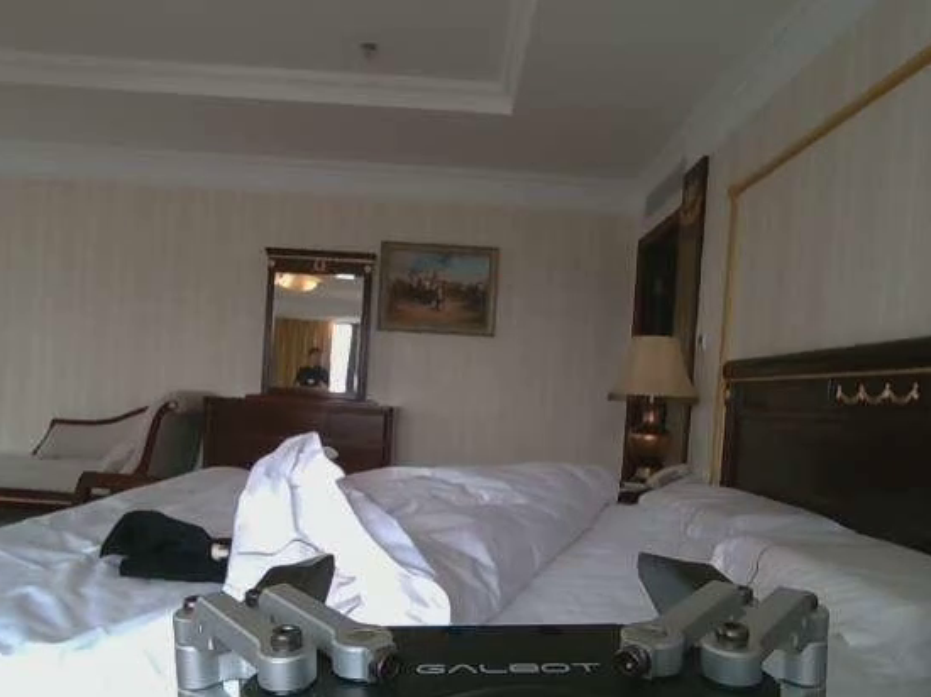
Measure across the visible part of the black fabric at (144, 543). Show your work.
Physical size ≈ 19.4 cm
Edges: (105, 540), (211, 550)
Size in pixels = √((211 − 105)² + (550 − 540)²) = 106 px
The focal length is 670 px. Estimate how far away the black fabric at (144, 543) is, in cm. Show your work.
Distance from the camera = focal length × physical size / size in pixels = 670 × 19.4 / 106 = 122.6 cm
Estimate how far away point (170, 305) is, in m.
4.448
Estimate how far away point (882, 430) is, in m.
1.797
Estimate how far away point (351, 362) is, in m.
4.449
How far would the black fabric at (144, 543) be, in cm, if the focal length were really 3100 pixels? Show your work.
Distance from the camera = focal length × physical size / size in pixels = 3100 × 19.4 / 106 = 567.4 cm
